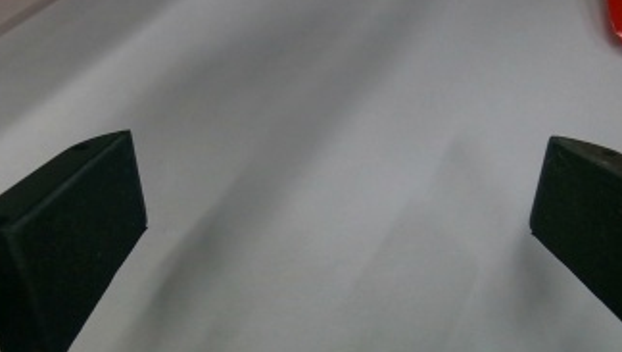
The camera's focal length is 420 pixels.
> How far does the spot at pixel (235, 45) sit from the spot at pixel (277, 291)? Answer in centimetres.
8.6
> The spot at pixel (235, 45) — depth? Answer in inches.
5.7
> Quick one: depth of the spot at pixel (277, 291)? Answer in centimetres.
11.3
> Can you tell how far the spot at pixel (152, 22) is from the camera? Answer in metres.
0.151
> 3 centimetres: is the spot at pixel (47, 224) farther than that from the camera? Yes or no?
Yes.
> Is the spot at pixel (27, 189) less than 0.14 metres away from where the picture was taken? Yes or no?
Yes.
